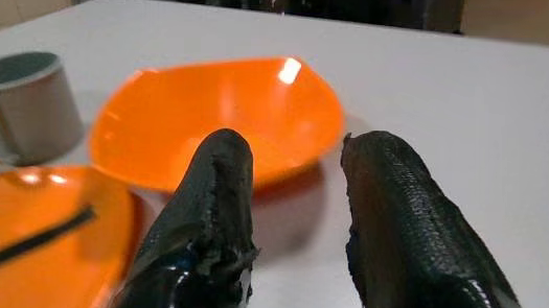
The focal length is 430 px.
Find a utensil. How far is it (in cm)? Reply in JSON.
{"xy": [273, 99], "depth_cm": 38.6}
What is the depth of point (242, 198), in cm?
7.8
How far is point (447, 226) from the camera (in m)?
0.062
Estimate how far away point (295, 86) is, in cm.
38.0
